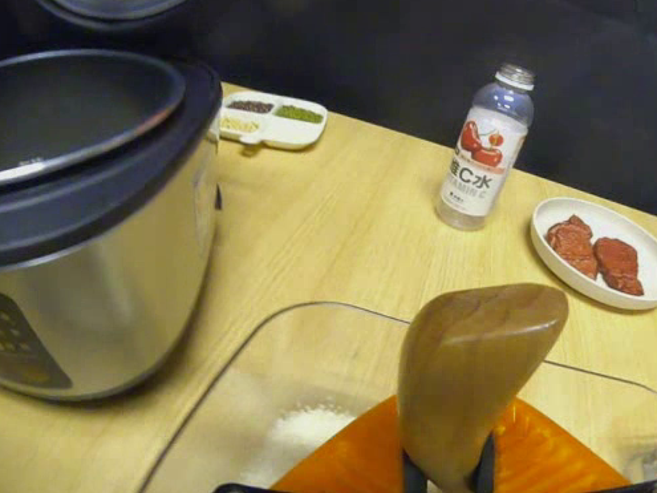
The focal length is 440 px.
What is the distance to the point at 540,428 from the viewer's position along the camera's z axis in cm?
10.1

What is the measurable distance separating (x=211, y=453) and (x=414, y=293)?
0.220 m

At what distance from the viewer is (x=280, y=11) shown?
1.956 ft

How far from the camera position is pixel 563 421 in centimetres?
24.6

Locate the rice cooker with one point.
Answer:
(51,226)

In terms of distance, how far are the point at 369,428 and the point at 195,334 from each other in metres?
0.202

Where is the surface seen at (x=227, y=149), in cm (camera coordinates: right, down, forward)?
(-13.1, -13.1, 51.4)

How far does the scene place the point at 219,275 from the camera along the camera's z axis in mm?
339

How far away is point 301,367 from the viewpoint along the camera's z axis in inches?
10.86

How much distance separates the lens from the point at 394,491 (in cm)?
8.3

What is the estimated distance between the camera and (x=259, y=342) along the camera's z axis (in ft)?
0.951

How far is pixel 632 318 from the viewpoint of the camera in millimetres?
340

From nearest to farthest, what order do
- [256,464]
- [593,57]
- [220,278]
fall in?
[256,464], [220,278], [593,57]

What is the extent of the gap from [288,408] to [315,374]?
0.035 m

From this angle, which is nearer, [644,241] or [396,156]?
[644,241]

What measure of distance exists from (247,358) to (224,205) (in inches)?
7.74

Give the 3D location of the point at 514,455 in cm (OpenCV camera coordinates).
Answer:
(4.3, 6.4, 9.2)

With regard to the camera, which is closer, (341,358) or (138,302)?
(138,302)
